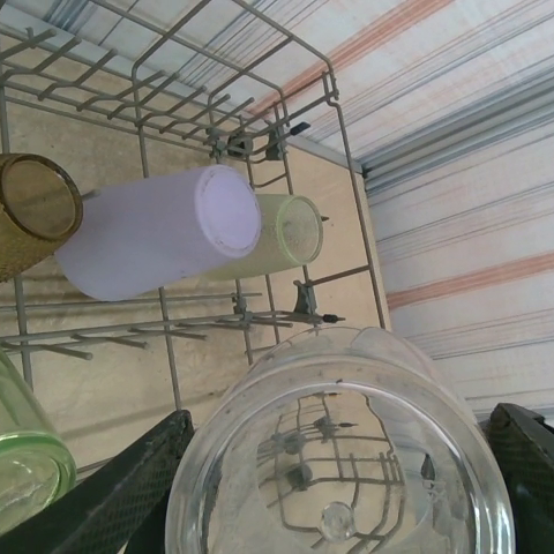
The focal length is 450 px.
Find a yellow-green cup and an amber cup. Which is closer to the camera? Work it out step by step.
Yellow-green cup: pixel (282, 231), depth ≈ 35.3 cm
Amber cup: pixel (21, 212), depth ≈ 22.9 cm
Compare the depths: 22.9 < 35.3
Answer: amber cup
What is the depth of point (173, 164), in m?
0.48
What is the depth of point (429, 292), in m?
0.81
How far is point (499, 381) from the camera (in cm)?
73.4
